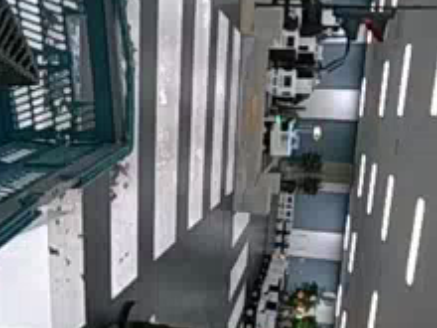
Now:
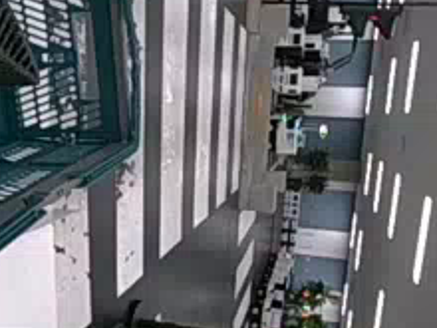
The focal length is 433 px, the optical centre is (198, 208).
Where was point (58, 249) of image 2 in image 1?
[52, 251]
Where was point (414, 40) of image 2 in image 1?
[406, 43]
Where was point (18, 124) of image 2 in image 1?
[13, 125]
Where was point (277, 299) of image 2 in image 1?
[271, 300]
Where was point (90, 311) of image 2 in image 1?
[84, 312]
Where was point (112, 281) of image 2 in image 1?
[106, 282]
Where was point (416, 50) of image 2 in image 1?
[408, 53]
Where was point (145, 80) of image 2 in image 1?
[140, 82]
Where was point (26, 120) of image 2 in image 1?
[21, 121]
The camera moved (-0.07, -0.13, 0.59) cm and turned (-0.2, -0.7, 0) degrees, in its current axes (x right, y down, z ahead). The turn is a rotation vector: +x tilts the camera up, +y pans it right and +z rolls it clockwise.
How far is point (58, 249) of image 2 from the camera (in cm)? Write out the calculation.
Match in image 1: (52, 251)
Lens distortion: small
Corrected for the turn = (52, 251) rotated by (0.2, 0.7, 0) degrees = (58, 249)
Disparity in x = 58 - 58 = 0 px, too small to triangulate
Depth by eye ~ 197.0 cm
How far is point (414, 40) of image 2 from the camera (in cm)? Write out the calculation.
Match in image 1: (406, 43)
Lens distortion: small
Corrected for the turn = (406, 43) rotated by (0.2, 0.7, 0) degrees = (413, 40)
Disparity in x = 413 - 414 = -1 px, too small to triangulate
Depth by eye ~ 784.0 cm
